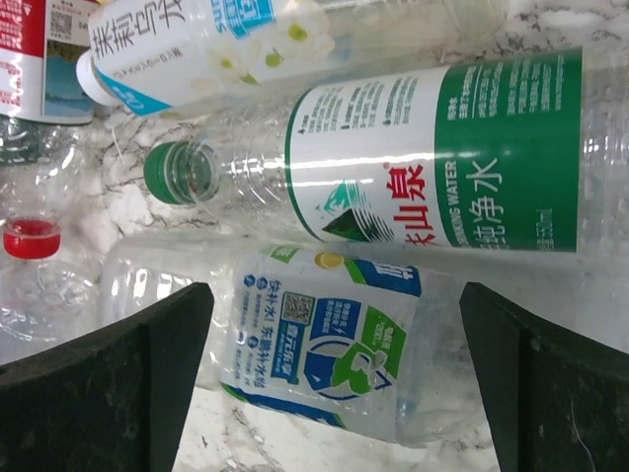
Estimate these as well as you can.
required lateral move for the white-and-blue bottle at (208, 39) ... left
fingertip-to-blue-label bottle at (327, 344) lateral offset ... left by 0.3 centimeters
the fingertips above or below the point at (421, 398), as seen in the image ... above
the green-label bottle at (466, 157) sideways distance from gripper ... right by 3.9 centimeters
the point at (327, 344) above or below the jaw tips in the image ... below
